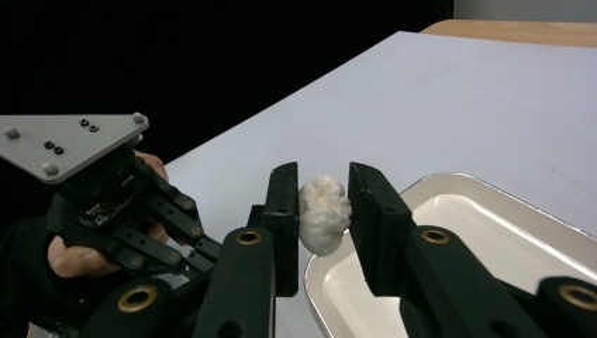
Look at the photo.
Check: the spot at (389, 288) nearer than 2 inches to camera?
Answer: no
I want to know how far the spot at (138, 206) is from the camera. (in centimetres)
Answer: About 21.1 centimetres from the camera.
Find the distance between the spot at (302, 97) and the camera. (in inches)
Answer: Looks like 19.8 inches.
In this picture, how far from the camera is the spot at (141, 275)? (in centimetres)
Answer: It's roughly 19.3 centimetres from the lens.
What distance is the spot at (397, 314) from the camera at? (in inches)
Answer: Roughly 7.4 inches.
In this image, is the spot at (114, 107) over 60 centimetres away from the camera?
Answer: yes
